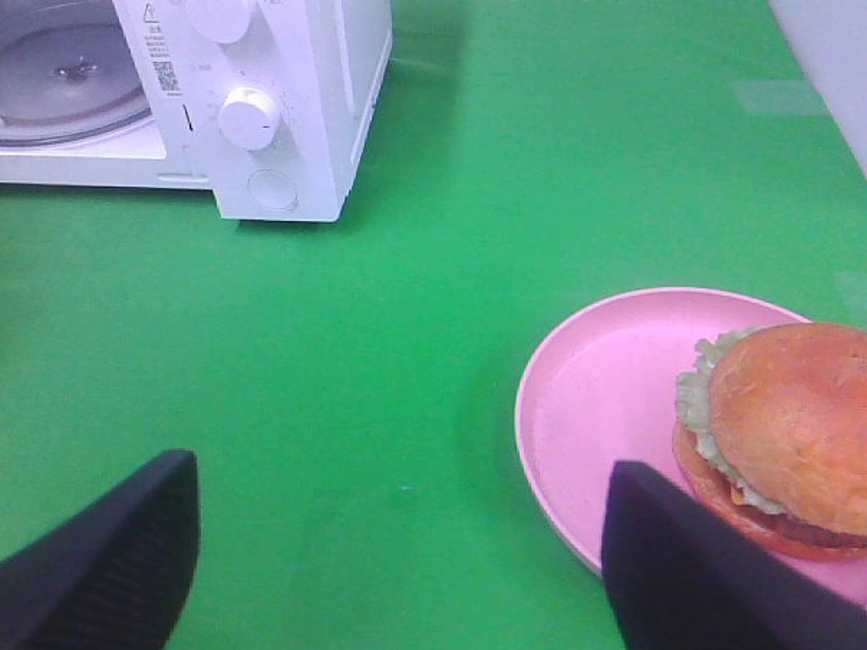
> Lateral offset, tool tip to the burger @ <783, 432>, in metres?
0.164 m to the right
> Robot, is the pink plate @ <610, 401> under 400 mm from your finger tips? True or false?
True
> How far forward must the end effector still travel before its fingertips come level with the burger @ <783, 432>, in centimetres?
16.8 cm
